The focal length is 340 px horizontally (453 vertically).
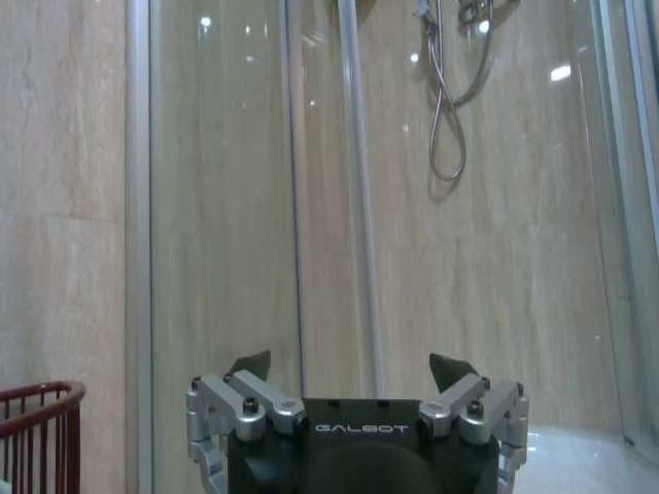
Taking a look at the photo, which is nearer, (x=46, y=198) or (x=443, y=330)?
(x=46, y=198)

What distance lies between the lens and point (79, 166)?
0.558 meters

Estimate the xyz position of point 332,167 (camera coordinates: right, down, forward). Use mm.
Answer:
(-7, -225, 1197)

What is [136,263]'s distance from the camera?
0.612 metres

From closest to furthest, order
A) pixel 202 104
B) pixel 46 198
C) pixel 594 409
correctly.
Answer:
pixel 46 198, pixel 202 104, pixel 594 409

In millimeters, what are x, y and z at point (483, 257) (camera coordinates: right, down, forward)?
(475, 15, 1065)

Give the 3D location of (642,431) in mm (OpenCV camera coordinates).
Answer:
(676, 297, 736)

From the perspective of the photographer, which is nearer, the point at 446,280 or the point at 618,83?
the point at 618,83

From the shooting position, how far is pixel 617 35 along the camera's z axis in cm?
67.3

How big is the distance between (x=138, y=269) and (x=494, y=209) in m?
0.982

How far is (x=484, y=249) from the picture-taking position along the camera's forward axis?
106.5cm

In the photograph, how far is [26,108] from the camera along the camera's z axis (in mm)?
511

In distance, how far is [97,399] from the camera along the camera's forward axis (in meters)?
0.546

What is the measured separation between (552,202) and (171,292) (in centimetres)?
102.5

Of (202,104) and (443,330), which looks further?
(443,330)

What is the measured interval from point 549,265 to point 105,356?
1.095m

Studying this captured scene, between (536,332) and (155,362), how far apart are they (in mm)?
985

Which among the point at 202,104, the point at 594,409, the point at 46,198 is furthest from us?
the point at 594,409

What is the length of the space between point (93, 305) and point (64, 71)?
0.971 feet

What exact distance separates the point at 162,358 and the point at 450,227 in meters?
0.895

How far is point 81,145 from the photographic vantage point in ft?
1.851

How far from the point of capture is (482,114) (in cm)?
110.2

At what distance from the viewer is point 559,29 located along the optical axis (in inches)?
39.69
